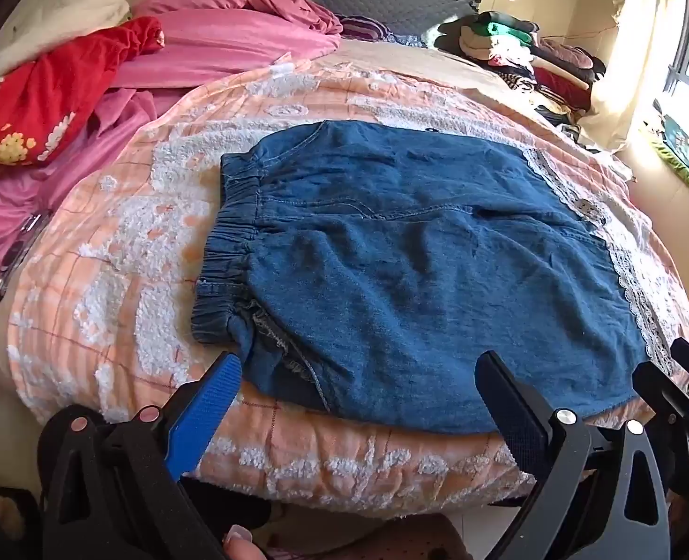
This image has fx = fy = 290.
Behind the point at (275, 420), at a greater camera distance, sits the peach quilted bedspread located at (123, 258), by 3.7 cm.
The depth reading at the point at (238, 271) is 17.8 cm.
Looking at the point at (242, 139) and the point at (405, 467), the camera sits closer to the point at (405, 467).
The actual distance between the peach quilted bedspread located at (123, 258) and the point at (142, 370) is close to 10.5 cm.
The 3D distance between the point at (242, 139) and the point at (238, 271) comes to 22.4 cm.
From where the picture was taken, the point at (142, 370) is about 15.8 cm away.
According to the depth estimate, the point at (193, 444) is 6.8 cm from the camera.
